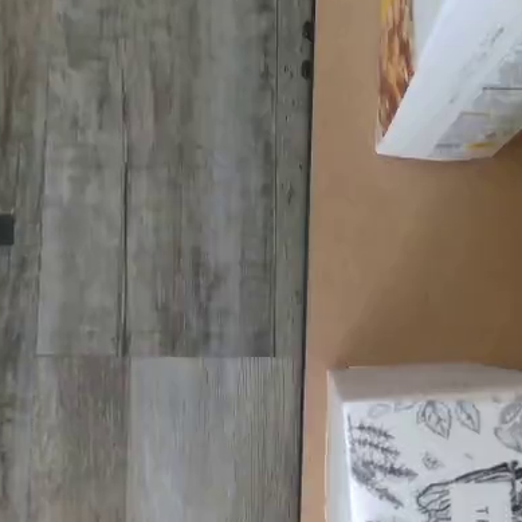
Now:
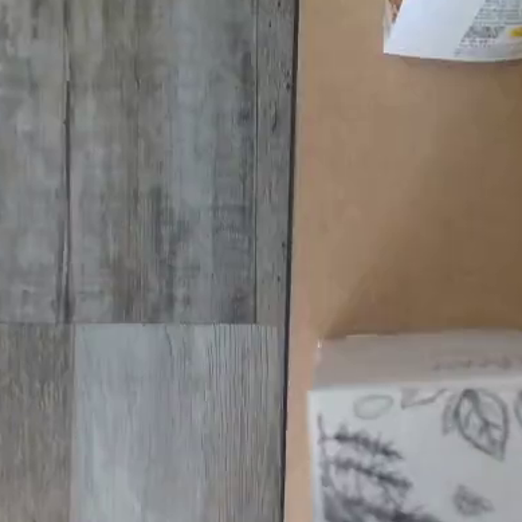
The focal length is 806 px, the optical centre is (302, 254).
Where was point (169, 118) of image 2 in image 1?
[206, 192]
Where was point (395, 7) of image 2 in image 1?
[384, 127]
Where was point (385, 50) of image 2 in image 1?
[377, 151]
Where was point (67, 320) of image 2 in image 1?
[124, 353]
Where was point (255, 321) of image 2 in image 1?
[274, 354]
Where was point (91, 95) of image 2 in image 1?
[145, 174]
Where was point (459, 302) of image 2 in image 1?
[434, 339]
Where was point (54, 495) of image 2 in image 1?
[113, 494]
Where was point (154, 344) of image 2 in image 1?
[194, 373]
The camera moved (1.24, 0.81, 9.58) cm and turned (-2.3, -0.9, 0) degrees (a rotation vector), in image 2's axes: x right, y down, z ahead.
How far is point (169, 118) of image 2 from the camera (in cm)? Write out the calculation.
Same point in image 1: (206, 192)
Lens distortion: small
Corrected for the turn = (206, 192) rotated by (2.3, 0.9, 0) degrees = (218, 159)
Disparity in x = 218 − 169 = 49 px
Pixels from centre = 218 − 302 = -84 px
Depth = (focal length × move right − pixels from centre × move ahead) ÷ disparity = (806 × 1.24 − (-84) × 9.58) ÷ 49 = (999.44 − (-804.72)) ÷ 49 = 1804.16 ÷ 49 = 36.8 cm
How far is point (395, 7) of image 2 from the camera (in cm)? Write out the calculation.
Same point in image 1: (384, 127)
Lens distortion: small
Corrected for the turn = (384, 127) rotated by (2.3, 0.9, 0) degrees = (397, 93)
Disparity in y = 93 − 7 = 86 px
Pixels from centre = 93 − 254 = -161 px
Depth = (focal length × move down − pixels from centre × move ahead) ÷ disparity = (806 × 0.81 − (-161) × 9.58) ÷ 86 = (652.86 − (-1542.38)) ÷ 86 = 2195.24 ÷ 86 = 25.5 cm
